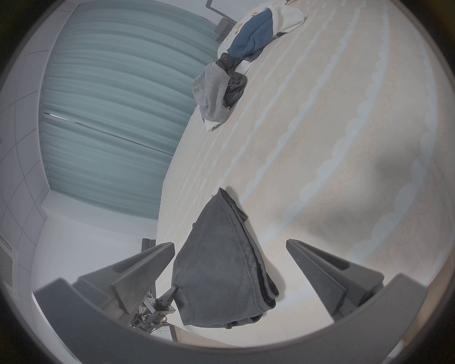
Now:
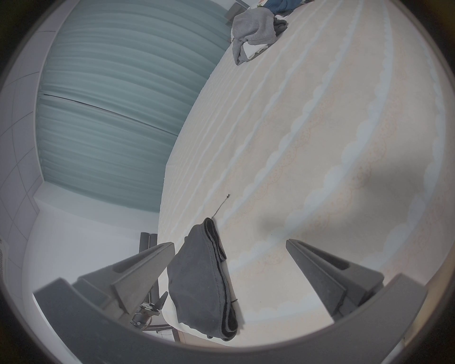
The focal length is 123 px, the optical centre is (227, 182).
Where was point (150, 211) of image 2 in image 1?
[151, 218]
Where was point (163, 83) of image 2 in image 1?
[156, 106]
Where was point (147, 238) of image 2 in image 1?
[148, 243]
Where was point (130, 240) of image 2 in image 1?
[132, 245]
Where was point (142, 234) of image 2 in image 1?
[144, 240]
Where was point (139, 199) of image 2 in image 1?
[140, 208]
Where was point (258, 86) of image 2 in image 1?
[203, 182]
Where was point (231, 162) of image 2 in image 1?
[186, 237]
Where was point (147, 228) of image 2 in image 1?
[148, 234]
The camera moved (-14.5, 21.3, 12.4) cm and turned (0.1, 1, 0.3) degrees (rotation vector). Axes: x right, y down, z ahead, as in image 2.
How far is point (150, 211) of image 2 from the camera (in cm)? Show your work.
Same point in image 1: (151, 218)
Lens distortion: too large to triangulate
Depth ≈ 216.7 cm
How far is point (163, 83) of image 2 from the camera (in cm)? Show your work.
Same point in image 1: (156, 106)
Lens distortion: too large to triangulate
Depth ≈ 102.6 cm
